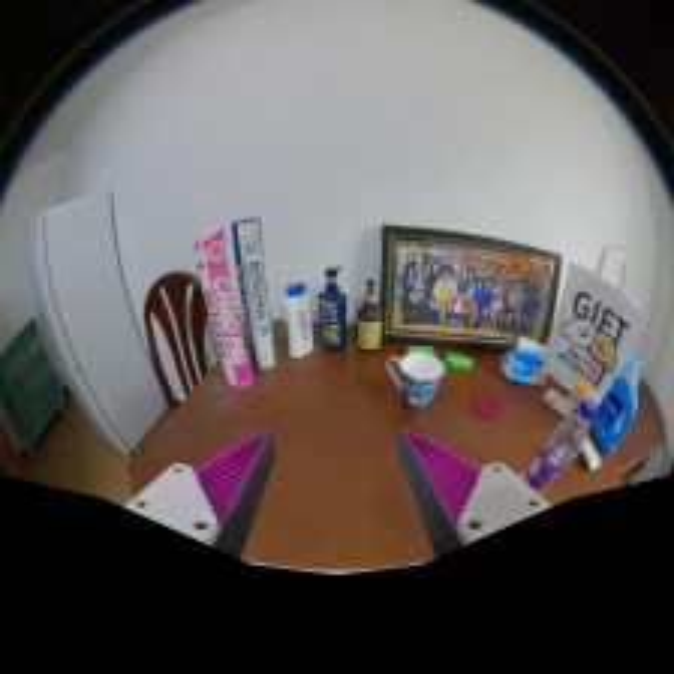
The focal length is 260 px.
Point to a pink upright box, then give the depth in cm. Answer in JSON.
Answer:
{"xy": [227, 305], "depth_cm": 51.8}

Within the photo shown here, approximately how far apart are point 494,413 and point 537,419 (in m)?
0.128

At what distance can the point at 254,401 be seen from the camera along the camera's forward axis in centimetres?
58.3

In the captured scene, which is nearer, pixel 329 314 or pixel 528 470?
pixel 528 470

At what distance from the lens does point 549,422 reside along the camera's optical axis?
458 millimetres

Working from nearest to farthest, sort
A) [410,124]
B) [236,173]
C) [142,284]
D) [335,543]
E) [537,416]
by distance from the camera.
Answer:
[335,543] < [537,416] < [410,124] < [236,173] < [142,284]

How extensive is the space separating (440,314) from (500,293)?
0.684 ft

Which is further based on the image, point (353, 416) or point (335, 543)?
point (353, 416)

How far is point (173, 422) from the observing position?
19.88 inches

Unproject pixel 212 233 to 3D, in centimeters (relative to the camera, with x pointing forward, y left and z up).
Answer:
(43.4, 24.2, 19.6)

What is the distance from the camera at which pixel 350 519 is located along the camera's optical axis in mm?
345

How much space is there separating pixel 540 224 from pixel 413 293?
20.86 inches

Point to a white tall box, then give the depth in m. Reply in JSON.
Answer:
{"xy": [254, 293], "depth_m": 0.578}

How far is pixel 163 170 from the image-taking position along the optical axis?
0.674m

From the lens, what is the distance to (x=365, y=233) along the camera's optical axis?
2.432ft

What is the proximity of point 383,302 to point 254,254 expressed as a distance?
0.385m

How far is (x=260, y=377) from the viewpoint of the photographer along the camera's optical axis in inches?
25.88

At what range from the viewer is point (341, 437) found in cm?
49.5

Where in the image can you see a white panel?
(85, 287)

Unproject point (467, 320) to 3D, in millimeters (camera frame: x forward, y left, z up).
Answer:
(728, -391, 46)
